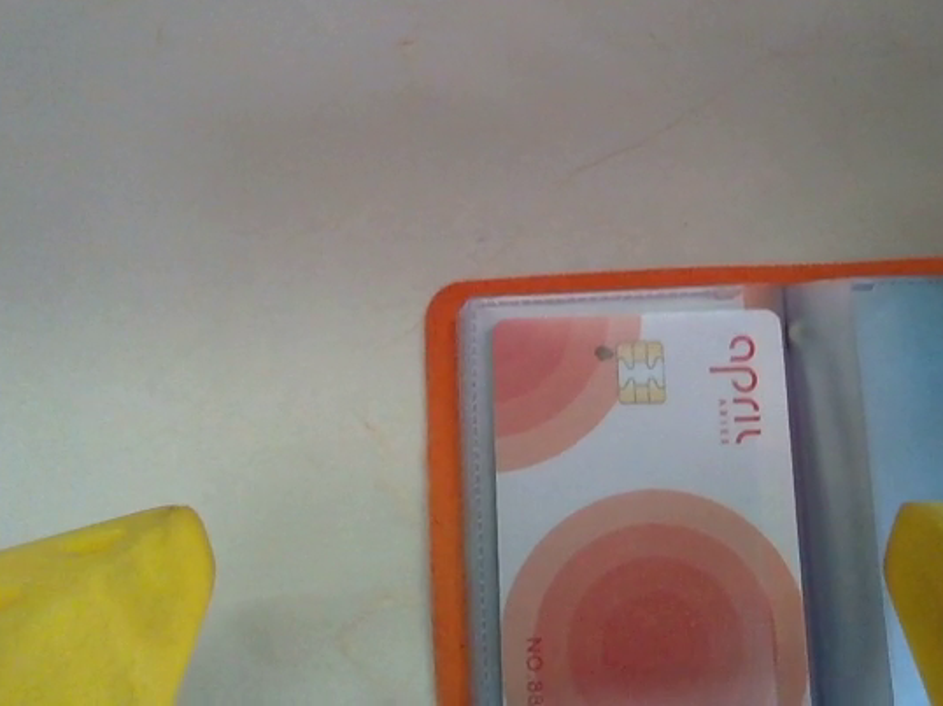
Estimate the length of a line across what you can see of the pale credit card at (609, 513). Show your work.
Real span: about 5.6 cm
Edge pixels: (499, 518), (795, 505)
Span in pixels = sqrt((795 - 499)^2 + (518 - 505)^2) = 296 px
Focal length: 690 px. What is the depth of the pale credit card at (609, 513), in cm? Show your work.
Distance = focal length * real span / span in pixels = 690 * 5.6 / 296 = 13.1 cm
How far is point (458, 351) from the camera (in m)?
0.135
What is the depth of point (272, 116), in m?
0.139
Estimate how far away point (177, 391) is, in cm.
13.1
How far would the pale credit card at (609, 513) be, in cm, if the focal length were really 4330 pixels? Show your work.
Distance = focal length * real span / span in pixels = 4330 * 5.6 / 296 = 81.9 cm
